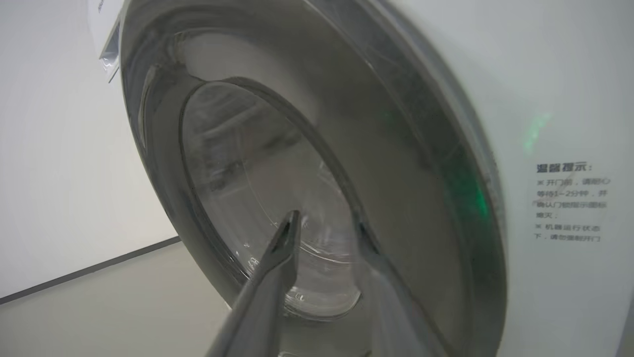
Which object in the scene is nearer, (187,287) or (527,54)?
(527,54)

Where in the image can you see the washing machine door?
[406,149]

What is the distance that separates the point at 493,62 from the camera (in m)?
0.106

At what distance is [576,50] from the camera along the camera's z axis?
0.088 m

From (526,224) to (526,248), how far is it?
1.5cm

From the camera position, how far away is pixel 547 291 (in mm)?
127

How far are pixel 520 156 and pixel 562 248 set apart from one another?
0.052 meters

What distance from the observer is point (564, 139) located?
100 millimetres

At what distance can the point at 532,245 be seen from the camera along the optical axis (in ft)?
0.404

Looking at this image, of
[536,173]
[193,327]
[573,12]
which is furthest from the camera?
[193,327]

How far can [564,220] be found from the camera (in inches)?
4.36

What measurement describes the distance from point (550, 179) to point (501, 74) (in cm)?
5.4

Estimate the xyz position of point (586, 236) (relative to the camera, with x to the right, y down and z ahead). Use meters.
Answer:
(0.128, 0.028, 0.108)

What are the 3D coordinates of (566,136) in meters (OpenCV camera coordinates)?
(0.109, -0.018, 0.100)

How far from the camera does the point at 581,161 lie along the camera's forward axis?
3.91 inches

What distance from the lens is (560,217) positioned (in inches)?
4.38

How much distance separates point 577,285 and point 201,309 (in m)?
0.988

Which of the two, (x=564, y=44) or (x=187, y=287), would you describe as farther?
(x=187, y=287)
